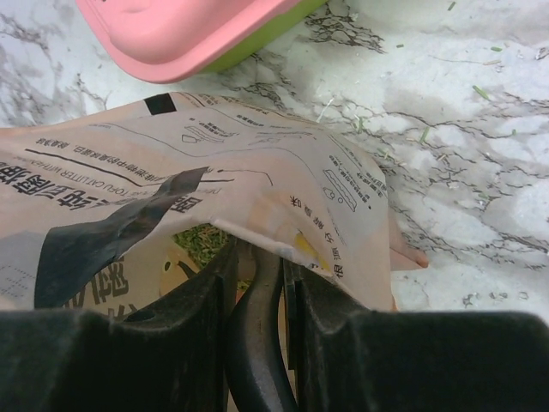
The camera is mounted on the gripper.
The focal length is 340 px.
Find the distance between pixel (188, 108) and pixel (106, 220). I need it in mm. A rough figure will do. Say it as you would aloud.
one hundred eight millimetres
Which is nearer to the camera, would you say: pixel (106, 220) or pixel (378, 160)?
pixel (106, 220)
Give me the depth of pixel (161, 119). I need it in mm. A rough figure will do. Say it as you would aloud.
one hundred eighty-seven millimetres
